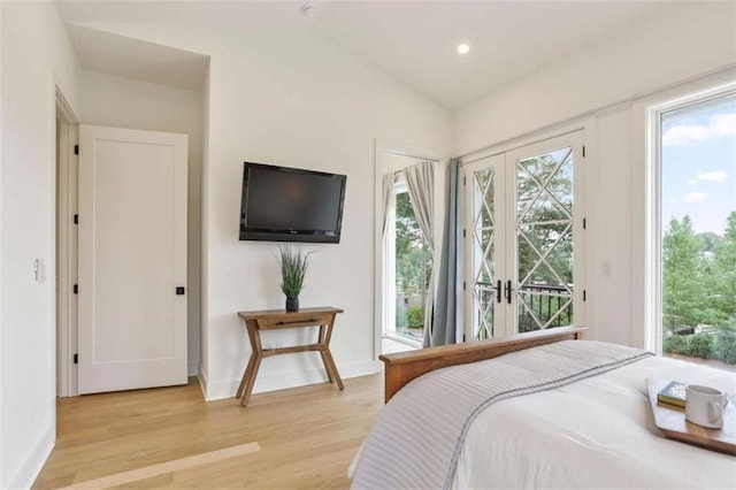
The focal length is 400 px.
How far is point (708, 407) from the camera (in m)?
1.241
